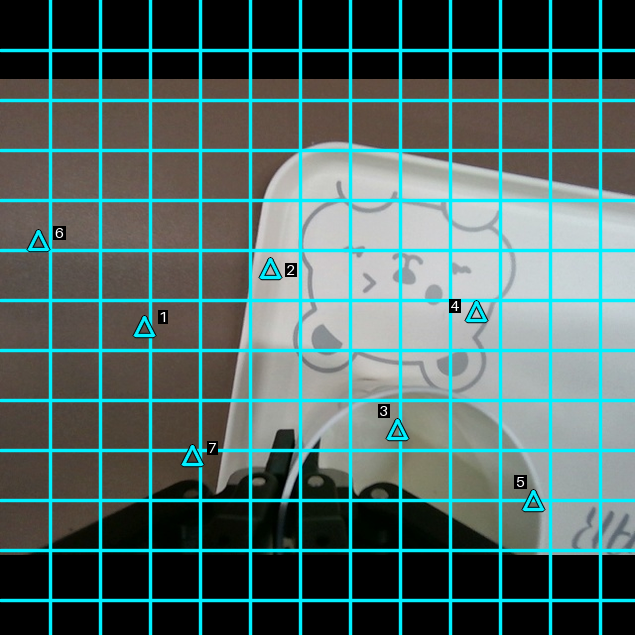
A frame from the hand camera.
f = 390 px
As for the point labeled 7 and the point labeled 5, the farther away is the point labeled 7.
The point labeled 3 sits 19 centimetres from the camera.
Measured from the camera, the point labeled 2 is 18 centimetres away.
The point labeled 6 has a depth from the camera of 18 centimetres.
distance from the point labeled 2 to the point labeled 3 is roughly 10 centimetres
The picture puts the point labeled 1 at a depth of 19 centimetres.
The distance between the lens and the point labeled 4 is 18 centimetres.
